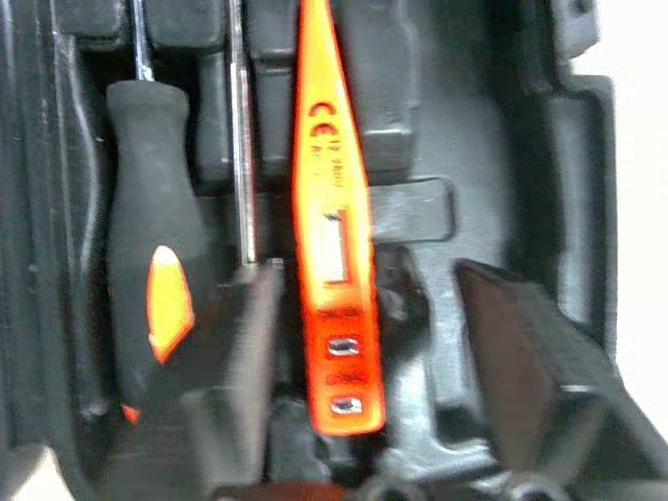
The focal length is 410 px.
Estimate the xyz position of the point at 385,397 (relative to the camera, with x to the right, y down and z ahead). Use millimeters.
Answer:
(15, 41, 117)

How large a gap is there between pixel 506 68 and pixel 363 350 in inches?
4.12

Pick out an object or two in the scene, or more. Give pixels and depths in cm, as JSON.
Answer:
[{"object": "black-and-orange-handled screwdriver", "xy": [154, 276], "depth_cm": 10.4}, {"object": "slim orange tester screwdriver", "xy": [331, 224], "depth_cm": 10.8}]

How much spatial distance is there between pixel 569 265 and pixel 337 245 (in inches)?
2.86

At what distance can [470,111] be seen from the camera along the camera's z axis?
14.0cm

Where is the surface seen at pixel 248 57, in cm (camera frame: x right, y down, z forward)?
(-2.3, -5.3, 11.3)

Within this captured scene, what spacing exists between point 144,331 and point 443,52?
128 millimetres

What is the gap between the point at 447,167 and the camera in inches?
5.45

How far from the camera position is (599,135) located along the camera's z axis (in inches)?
4.81

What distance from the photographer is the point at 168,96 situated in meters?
0.109

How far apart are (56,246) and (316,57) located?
0.081 metres

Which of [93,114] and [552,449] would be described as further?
[93,114]

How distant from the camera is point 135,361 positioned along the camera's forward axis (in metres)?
0.103

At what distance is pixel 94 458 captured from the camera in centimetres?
10.5

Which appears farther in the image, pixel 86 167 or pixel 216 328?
pixel 86 167

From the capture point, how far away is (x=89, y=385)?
106mm

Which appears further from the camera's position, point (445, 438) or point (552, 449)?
point (445, 438)

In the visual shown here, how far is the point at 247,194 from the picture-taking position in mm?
110
